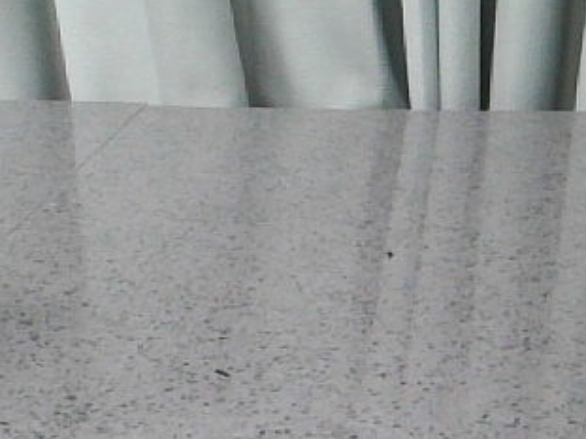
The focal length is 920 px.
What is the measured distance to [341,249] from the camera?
41.3 centimetres

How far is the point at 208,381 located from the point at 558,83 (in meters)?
0.435

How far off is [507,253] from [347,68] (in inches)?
11.63

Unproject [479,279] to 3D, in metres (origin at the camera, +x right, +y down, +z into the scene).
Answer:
(0.077, 0.025, 0.380)

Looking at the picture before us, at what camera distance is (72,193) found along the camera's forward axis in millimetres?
489

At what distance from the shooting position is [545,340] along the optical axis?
1.085 ft

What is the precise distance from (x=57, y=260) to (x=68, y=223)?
0.045 metres

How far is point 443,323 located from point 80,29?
0.405 m

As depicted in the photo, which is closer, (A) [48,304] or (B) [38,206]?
(A) [48,304]

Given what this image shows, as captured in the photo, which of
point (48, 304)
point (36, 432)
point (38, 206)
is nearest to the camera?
point (36, 432)

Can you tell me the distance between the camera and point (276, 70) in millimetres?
677

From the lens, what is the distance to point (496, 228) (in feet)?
1.414

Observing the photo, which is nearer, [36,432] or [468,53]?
[36,432]

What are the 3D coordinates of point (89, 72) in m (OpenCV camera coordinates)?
(-0.142, -0.102, 0.661)

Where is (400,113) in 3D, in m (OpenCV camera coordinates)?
(0.072, -0.070, 0.621)

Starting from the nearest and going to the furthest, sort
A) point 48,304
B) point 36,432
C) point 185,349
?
point 36,432 → point 185,349 → point 48,304

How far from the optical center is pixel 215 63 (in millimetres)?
646

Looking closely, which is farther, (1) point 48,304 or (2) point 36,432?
(1) point 48,304

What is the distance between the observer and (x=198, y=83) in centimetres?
64.6

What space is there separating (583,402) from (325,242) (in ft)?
0.519

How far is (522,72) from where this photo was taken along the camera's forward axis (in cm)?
64.3

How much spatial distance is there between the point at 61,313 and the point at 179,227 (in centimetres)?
9.6

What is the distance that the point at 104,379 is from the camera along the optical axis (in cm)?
31.2
